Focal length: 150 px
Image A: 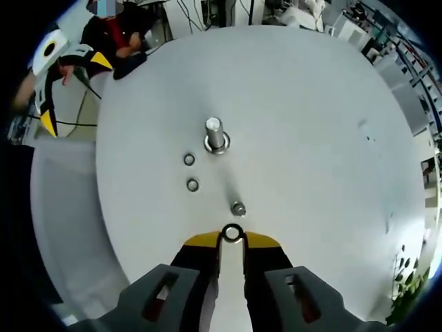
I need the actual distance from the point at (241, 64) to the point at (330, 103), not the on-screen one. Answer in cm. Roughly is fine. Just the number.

21

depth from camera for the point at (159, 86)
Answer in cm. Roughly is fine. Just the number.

24

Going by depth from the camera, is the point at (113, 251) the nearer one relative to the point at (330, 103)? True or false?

True

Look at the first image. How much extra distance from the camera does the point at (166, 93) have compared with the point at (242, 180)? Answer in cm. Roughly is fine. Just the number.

4

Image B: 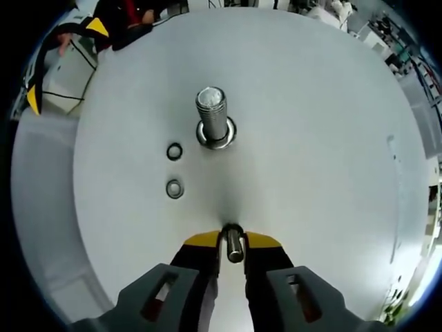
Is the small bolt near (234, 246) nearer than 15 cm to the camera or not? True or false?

True

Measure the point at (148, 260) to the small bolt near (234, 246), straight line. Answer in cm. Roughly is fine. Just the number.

11

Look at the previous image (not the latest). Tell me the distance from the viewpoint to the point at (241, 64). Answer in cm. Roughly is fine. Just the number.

25

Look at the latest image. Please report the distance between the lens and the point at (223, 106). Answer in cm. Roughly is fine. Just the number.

8

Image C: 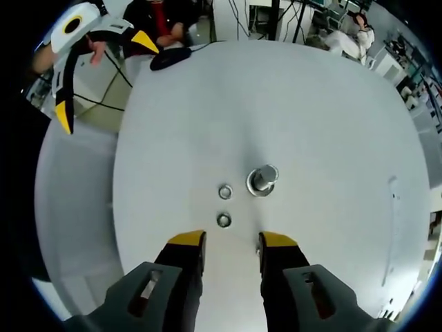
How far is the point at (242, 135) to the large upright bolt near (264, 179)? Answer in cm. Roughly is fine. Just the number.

10

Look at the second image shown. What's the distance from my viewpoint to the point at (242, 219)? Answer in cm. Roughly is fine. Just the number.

13

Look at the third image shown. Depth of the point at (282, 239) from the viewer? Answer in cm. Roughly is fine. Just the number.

8

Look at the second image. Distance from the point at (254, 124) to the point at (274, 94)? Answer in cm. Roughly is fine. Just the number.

5

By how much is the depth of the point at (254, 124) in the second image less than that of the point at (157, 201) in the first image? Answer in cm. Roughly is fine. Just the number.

5

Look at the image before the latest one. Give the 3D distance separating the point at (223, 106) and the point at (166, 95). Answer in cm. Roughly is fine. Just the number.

12

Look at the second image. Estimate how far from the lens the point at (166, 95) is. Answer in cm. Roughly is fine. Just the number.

15

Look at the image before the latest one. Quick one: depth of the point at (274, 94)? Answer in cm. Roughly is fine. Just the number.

15

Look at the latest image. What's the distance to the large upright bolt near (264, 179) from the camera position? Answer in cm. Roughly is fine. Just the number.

13

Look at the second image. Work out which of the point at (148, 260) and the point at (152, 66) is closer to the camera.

point at (148, 260)

